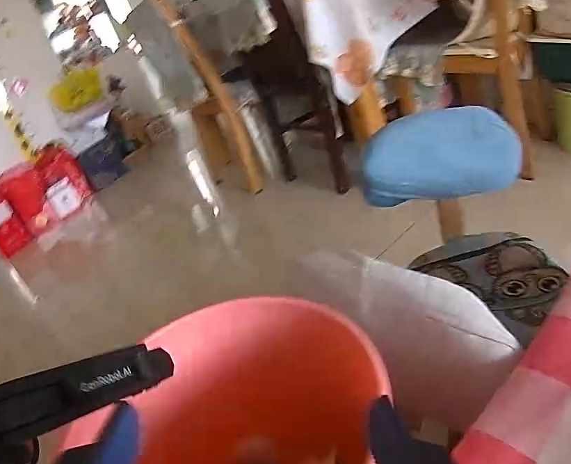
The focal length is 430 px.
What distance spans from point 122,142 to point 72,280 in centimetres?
161.5

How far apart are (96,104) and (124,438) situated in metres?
3.080

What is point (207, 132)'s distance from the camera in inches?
75.81

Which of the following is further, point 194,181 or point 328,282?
point 194,181

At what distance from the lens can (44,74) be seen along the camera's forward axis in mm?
2617

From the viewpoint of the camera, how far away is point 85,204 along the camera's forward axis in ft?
8.598

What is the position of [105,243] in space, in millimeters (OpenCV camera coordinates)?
(-864, 36, 1924)

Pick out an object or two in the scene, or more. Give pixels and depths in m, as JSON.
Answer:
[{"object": "blue-cushioned stool", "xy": [440, 156], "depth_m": 0.580}]

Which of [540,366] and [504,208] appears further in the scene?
[504,208]

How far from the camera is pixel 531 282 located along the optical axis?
0.530 metres

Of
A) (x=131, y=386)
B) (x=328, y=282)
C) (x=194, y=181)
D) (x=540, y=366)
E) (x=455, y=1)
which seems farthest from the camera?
(x=194, y=181)

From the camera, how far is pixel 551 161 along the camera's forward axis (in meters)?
1.262

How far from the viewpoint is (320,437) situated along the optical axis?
0.981 ft

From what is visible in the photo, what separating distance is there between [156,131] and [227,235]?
2098 millimetres

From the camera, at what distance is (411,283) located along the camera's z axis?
0.311 m

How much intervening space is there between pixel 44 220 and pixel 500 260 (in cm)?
265.1

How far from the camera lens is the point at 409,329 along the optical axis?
30.9 cm

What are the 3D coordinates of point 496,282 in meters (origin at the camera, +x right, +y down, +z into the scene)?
(0.305, 0.062, 0.556)
